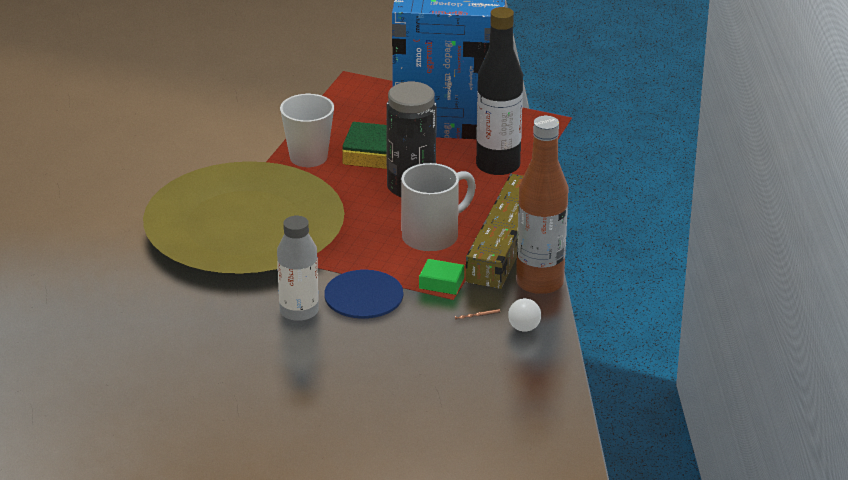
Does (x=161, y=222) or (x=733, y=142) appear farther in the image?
(x=733, y=142)

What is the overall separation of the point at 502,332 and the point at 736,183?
89.1 cm

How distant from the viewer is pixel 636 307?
425.8cm

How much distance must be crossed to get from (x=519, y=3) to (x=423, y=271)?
2.614m

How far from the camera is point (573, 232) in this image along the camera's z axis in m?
4.469

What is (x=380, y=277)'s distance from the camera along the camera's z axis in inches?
108.53

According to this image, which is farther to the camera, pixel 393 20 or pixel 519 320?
pixel 393 20

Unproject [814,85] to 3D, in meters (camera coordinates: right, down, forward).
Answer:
(0.516, -0.204, 2.915)

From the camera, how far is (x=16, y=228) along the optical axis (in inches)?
112.31

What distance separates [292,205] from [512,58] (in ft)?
1.136

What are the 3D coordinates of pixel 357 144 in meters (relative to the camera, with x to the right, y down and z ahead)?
(-0.089, -0.129, 2.966)

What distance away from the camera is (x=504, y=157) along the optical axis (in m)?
2.945

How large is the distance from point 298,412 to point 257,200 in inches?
17.41

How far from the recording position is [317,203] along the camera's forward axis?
2.882 meters

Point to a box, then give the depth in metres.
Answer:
[443, 55], 2.963 metres

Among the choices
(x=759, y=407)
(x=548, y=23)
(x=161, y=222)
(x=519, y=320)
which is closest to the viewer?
(x=519, y=320)

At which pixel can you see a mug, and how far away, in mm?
(432, 205), 2772 mm

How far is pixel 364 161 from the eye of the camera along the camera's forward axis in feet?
9.739

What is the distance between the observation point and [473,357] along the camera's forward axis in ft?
8.629
